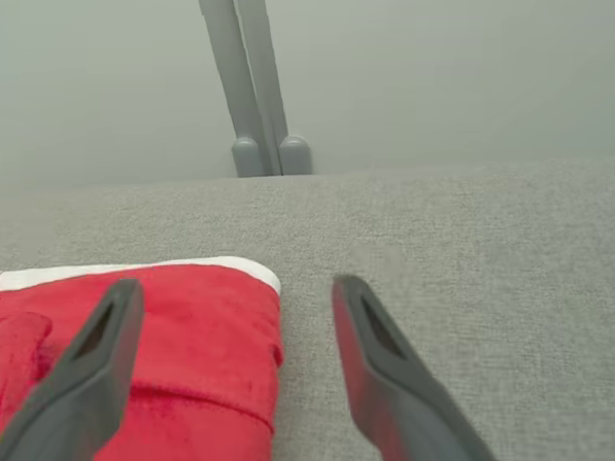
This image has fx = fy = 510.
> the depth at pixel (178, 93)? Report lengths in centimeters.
The camera is 67.7 centimeters from pixel (178, 93).
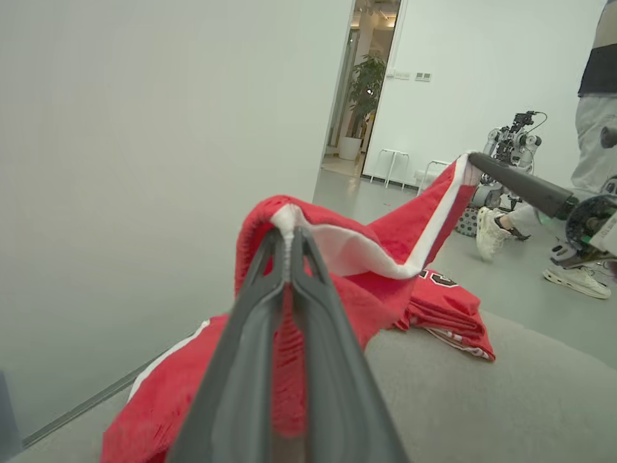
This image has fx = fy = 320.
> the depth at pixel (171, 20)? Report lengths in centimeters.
The camera is 44.8 centimeters from pixel (171, 20).
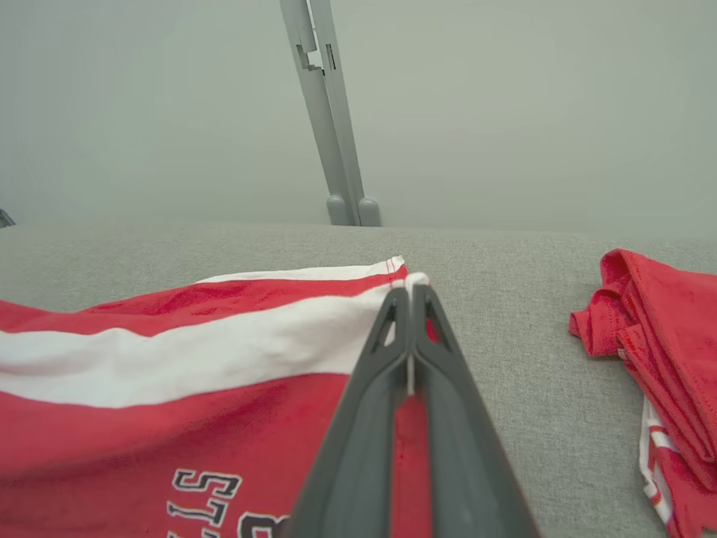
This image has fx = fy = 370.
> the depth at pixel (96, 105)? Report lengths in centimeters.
The camera is 78.4 centimeters from pixel (96, 105).
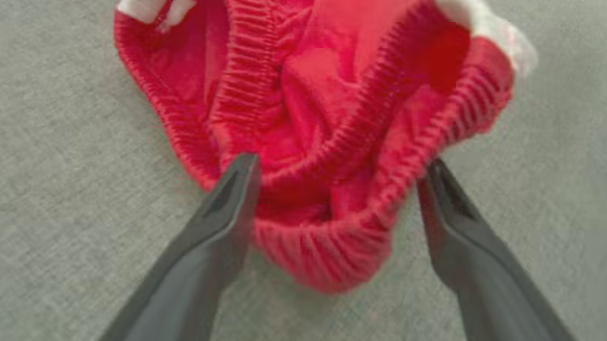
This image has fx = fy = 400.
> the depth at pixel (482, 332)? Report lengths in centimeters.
The camera is 7.0 centimeters from pixel (482, 332).
